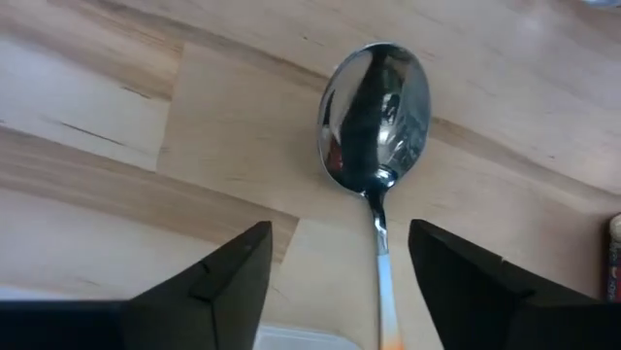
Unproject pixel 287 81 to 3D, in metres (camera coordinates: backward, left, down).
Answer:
(-0.097, 0.008, -0.030)

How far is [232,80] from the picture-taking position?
0.096 meters

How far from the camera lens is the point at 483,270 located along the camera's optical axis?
69 millimetres

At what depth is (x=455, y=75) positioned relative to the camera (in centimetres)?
9.9

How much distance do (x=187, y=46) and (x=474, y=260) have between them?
96 millimetres

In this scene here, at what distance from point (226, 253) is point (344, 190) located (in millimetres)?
49

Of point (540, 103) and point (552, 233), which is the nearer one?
point (540, 103)

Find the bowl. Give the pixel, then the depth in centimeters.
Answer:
(375, 116), 8.9 centimeters

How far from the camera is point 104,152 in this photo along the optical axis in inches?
4.01

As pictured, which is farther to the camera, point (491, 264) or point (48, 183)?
point (48, 183)

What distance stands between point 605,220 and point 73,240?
0.676 feet

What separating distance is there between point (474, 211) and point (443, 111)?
0.140 ft

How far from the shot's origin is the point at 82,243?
114 mm

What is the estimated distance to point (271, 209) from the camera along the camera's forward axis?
4.48 inches

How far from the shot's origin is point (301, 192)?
0.112m

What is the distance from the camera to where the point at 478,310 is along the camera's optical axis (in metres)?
0.069

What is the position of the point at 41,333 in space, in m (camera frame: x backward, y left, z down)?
(-0.036, 0.032, 0.018)

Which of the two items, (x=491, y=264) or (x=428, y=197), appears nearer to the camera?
(x=491, y=264)
